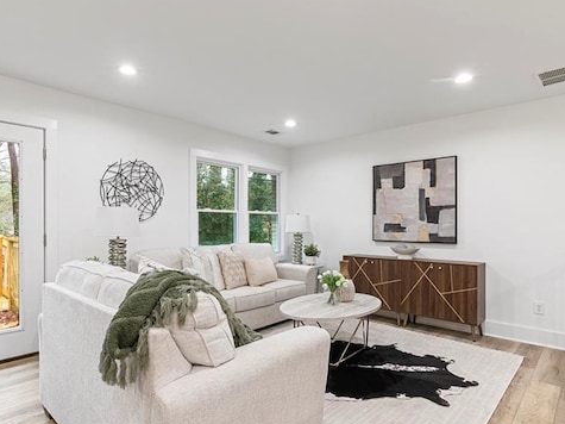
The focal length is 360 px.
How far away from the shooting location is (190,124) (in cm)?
444

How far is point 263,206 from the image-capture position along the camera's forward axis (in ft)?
18.2

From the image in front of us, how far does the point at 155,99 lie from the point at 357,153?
9.17 feet

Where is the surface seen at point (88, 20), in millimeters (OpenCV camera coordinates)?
(-1200, -1176, 2184)

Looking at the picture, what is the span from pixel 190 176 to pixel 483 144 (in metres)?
3.36

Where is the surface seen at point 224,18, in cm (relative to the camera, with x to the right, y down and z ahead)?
(-36, -118, 221)

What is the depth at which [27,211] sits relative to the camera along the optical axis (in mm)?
3054

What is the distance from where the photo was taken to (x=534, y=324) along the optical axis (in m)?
3.72

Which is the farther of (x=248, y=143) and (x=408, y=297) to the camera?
(x=248, y=143)

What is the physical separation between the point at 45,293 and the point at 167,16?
1832mm

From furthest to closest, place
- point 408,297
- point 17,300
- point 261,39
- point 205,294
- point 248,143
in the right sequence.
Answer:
point 248,143, point 408,297, point 17,300, point 261,39, point 205,294

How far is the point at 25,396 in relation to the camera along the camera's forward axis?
2.35m

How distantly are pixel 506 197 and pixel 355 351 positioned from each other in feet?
7.59

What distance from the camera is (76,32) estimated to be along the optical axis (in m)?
2.31

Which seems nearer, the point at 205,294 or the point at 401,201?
the point at 205,294

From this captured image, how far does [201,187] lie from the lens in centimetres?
462

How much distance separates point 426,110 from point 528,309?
2.32 metres

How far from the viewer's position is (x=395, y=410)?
229 centimetres

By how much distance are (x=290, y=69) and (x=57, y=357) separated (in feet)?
8.47

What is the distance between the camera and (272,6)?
2.10 metres

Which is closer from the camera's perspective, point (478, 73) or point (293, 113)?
point (478, 73)

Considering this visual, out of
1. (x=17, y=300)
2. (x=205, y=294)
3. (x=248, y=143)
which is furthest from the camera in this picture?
(x=248, y=143)

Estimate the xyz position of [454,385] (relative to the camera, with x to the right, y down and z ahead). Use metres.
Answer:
(1.25, 1.27, 2.65)
